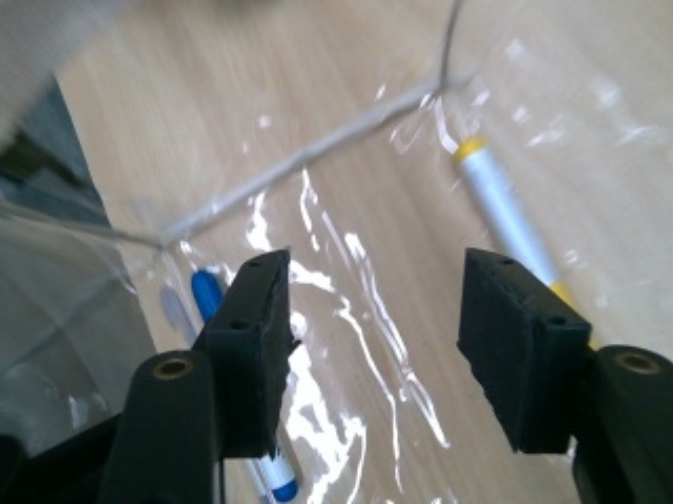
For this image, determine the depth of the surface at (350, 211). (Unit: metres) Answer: 0.266 metres
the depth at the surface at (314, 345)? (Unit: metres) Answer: 0.259 metres
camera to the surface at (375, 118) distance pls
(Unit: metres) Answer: 0.268 metres
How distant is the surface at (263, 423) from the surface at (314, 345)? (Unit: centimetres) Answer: 18.5 centimetres
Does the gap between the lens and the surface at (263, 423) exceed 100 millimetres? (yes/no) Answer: No
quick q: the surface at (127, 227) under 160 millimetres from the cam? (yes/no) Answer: No
